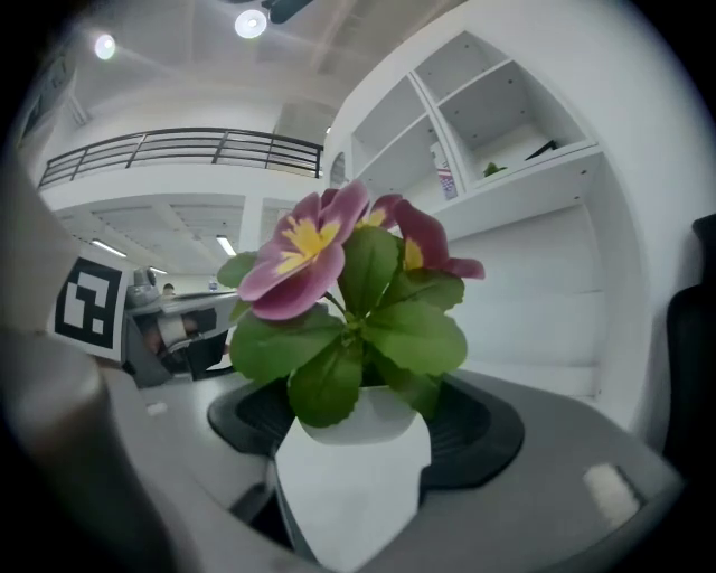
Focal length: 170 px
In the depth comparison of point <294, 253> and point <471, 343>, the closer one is point <294, 253>.
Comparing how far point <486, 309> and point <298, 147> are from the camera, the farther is point <298, 147>.
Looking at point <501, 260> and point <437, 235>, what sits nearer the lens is point <437, 235>.
